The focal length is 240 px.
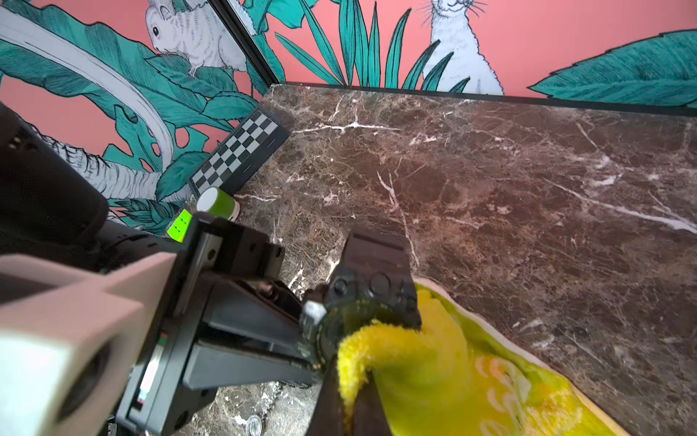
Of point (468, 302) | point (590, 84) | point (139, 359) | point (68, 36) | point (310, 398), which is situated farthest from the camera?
point (68, 36)

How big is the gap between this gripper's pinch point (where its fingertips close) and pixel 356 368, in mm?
20

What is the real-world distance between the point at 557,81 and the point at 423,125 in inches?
7.46

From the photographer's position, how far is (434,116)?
1.373 ft

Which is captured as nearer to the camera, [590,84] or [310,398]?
[310,398]

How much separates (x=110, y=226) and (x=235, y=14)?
26.02 inches

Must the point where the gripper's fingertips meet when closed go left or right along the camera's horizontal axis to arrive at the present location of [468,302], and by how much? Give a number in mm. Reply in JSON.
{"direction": "right", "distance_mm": 144}

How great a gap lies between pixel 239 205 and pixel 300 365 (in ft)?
1.53

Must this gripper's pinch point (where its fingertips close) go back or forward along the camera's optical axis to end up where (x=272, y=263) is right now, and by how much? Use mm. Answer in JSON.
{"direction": "forward", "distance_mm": 71}

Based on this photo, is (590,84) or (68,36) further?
(68,36)

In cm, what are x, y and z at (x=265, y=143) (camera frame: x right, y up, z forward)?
(-17.2, 16.3, 53.3)

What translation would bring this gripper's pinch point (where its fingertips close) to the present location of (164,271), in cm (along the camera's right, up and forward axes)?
(-8.4, 3.0, 1.7)

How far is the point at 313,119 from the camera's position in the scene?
54.8 centimetres

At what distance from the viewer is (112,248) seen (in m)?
0.14

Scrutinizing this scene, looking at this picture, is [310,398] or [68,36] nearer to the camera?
[310,398]

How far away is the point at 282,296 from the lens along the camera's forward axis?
0.15 m

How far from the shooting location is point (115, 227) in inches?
6.06

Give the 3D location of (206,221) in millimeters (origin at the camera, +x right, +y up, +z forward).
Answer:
(-71, 1, 126)

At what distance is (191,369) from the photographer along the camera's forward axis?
0.352 feet

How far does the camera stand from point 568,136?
31.9 centimetres

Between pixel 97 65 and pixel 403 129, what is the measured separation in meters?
0.59

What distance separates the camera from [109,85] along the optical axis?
486mm

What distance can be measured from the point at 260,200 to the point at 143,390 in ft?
1.38

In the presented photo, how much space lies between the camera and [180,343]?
11.1 centimetres

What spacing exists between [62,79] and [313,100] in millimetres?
455

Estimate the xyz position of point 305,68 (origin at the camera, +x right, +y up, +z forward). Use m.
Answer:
(-0.100, 0.367, 0.616)

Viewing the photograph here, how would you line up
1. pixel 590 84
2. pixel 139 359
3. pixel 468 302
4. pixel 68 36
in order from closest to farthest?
pixel 139 359
pixel 468 302
pixel 590 84
pixel 68 36
